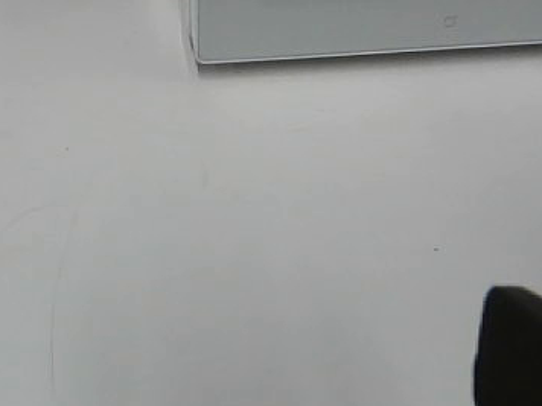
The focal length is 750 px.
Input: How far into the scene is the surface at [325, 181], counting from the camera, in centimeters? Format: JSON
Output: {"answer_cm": 48.9}
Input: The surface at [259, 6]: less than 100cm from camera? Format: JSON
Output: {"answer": true}
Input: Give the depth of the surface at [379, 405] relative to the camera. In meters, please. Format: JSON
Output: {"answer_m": 0.394}
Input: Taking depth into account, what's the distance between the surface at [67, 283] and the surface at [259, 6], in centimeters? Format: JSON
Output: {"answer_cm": 22.3}
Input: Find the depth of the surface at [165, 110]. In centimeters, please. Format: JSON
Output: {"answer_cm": 52.4}
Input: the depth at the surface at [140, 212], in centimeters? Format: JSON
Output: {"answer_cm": 46.4}
